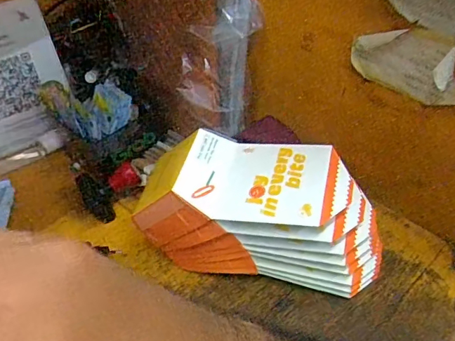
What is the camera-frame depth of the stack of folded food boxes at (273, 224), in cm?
50.8
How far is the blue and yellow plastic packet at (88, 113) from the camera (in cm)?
59.0
